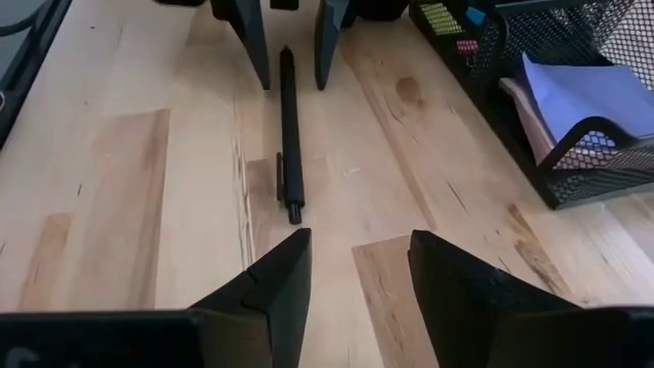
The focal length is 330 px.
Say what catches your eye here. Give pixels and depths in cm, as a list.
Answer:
- organizer (572, 153): 16.1 cm

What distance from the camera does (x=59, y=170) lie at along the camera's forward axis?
0.604 feet

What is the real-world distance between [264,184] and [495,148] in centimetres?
13.2

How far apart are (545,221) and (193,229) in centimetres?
17.3

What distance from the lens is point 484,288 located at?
0.065 meters

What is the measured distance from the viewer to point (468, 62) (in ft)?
0.731

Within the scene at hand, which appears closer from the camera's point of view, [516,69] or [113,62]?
[516,69]

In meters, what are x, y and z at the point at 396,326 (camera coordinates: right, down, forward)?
(0.026, 0.058, 0.135)

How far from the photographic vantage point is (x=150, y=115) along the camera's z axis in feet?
0.687

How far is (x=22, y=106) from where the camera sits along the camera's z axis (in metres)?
0.215

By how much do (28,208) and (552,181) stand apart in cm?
27.0

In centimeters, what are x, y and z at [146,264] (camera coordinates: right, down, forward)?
(-8.6, 3.6, 15.1)

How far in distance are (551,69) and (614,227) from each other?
10.4 cm

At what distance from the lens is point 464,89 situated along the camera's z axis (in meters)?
0.221

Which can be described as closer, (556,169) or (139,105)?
(556,169)

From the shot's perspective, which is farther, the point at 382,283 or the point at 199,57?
the point at 199,57

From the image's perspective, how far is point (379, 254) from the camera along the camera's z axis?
0.504 feet

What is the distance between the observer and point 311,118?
0.207 m
